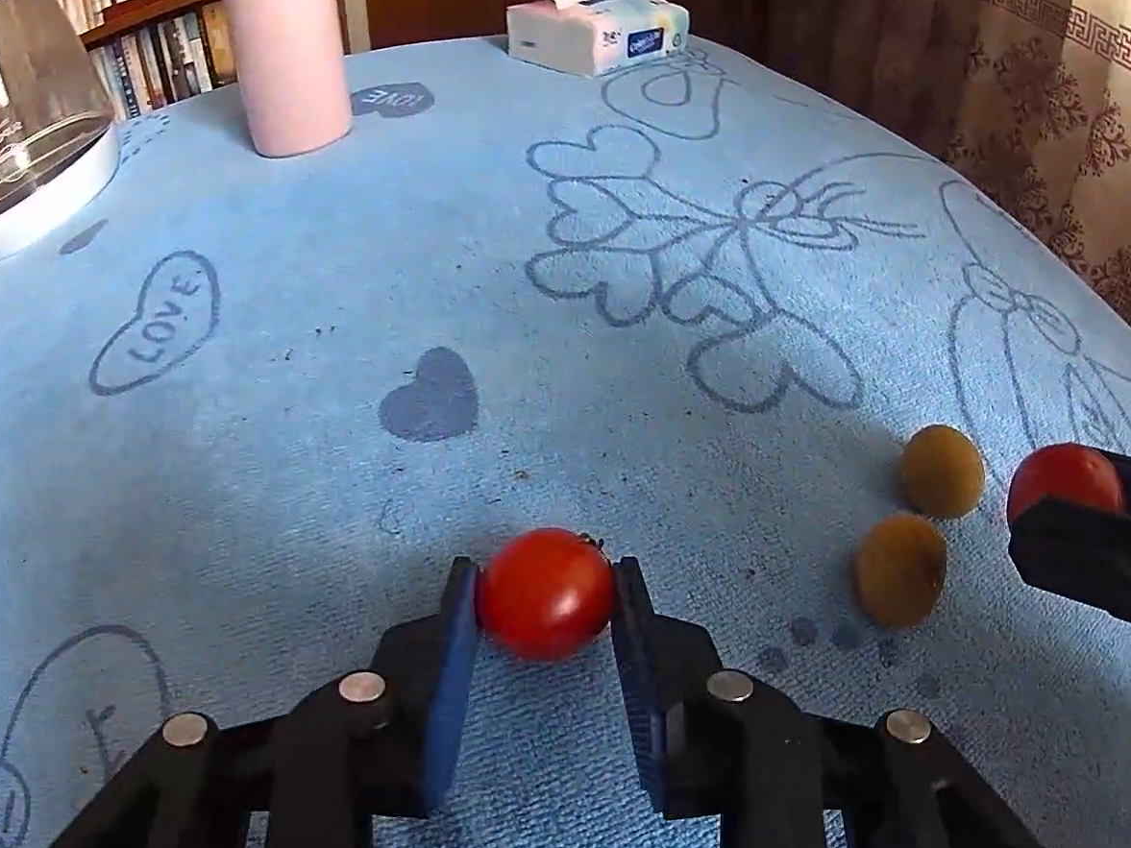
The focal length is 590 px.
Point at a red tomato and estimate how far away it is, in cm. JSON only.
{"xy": [544, 598], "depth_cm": 10.6}
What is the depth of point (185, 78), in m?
0.82
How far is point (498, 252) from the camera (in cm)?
22.2
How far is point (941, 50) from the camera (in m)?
0.58
